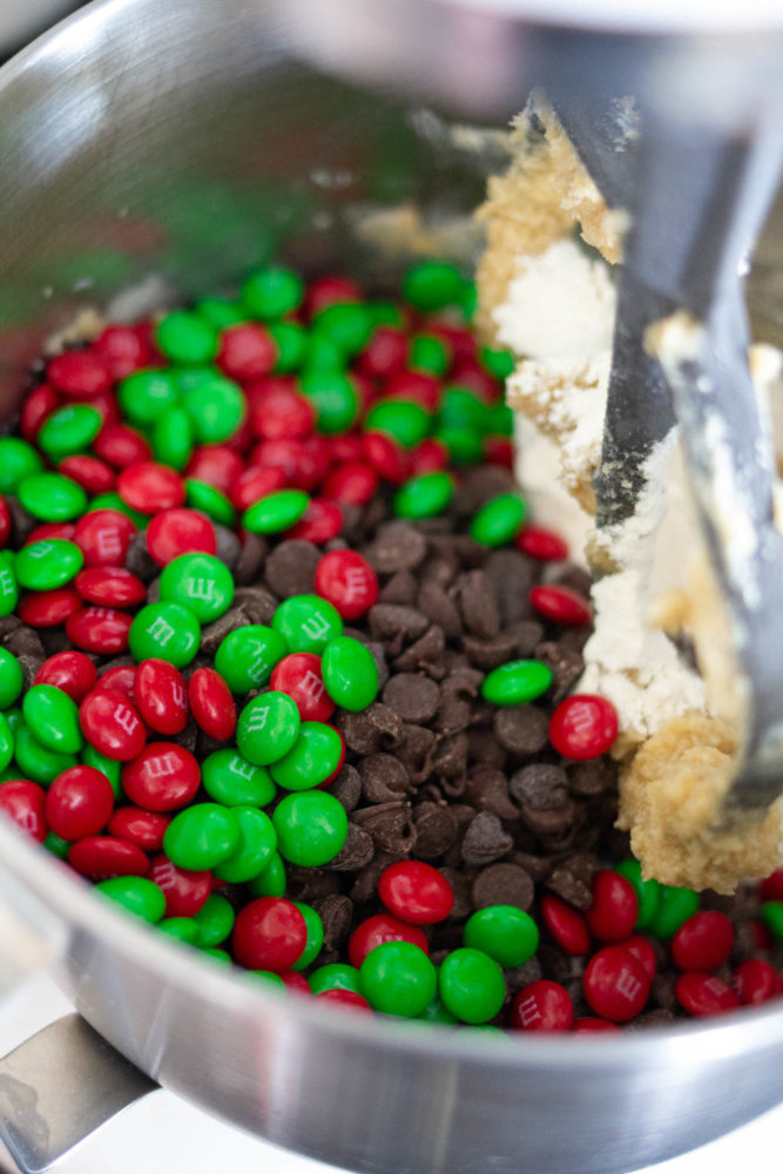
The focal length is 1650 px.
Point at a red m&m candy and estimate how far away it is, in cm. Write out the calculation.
Position in the image: (346, 582)
Opposite edges: (328, 554), (365, 611)
Size in pixels = √((365 − 328)² + (611 − 554)²) = 68 px
Actual size ≈ 1.4 cm
Distance from the camera = focal length × actual size / size in pixels = 1650 × 1.4 / 68 = 34.0 cm
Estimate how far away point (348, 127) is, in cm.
34.5
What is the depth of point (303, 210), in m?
0.364
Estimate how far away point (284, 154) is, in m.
0.345
